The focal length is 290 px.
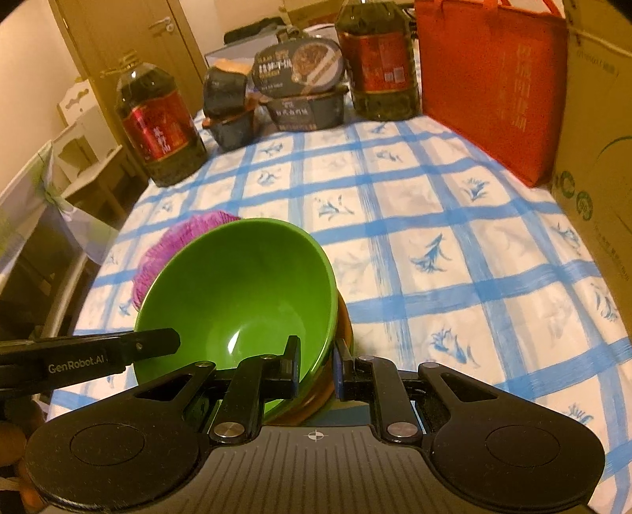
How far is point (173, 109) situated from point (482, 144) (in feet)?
2.05

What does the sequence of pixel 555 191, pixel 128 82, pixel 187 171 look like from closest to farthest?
pixel 555 191, pixel 128 82, pixel 187 171

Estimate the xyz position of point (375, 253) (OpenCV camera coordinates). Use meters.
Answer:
(0.074, -0.025, 0.354)

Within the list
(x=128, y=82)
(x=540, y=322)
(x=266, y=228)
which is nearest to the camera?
(x=266, y=228)

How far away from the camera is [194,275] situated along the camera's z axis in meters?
0.20

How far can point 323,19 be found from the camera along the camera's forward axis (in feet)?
3.47

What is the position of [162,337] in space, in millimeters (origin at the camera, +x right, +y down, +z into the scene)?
(-93, 38, 161)

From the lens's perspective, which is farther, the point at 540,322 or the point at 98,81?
the point at 98,81

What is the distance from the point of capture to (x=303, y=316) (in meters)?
0.19

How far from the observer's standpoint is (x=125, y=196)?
5.483 ft

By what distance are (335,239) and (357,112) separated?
403 mm

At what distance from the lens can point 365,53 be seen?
46.1cm

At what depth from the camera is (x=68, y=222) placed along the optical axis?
2.338ft

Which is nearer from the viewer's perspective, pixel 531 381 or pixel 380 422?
pixel 380 422

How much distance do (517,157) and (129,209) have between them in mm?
1827

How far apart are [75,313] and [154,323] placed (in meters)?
0.91

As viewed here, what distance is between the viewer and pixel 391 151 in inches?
19.04

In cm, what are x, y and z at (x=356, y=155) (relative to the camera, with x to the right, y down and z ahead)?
(7.6, -21.1, 49.7)

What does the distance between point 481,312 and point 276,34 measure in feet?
3.25

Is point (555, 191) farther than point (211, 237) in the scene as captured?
Yes

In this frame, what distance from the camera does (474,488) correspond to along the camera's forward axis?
0.04 meters

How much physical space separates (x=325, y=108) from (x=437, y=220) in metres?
0.36

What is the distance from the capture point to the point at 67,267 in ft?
2.67
